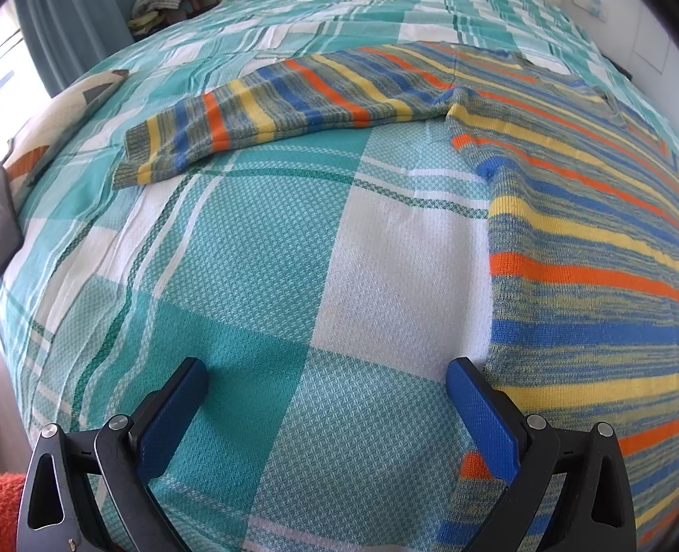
Input: Distance from the spot at (263, 204) to the spot at (457, 211)? I need it in inches. Leave out the unit.
Output: 3.6
Input: Depth-wise, which is further back, the spot at (219, 471) or the spot at (241, 67)?
Output: spot at (241, 67)
Input: Give the range difference of the spot at (170, 206) relative to the spot at (518, 371). I need it in inches. Leave out the unit.
Output: 2.1
Input: Does the spot at (457, 211) lie beyond 3.3 inches of the camera? Answer yes or no.
Output: yes
Input: Which has the lower depth value, the spot at (263, 204) or the spot at (442, 353)?
Output: spot at (442, 353)
